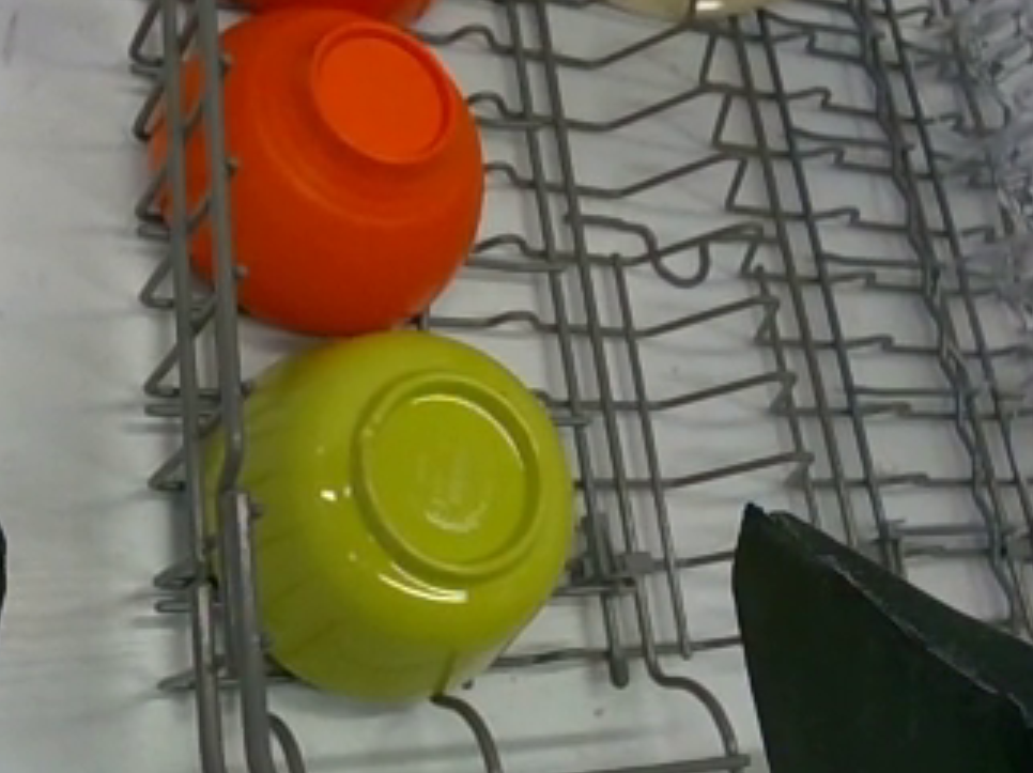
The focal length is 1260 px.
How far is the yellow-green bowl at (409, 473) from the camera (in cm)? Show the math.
True size: about 10.2 cm
Opposite edges: (388, 336), (432, 693)
Apparent size = sqrt((432 - 388)^2 + (693 - 336)^2) = 360 px
Distance from the camera = focal length * true size / apparent size = 1260 * 10.2 / 360 = 35.7 cm
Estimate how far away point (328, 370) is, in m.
0.35
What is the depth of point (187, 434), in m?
0.37
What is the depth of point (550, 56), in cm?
49.1
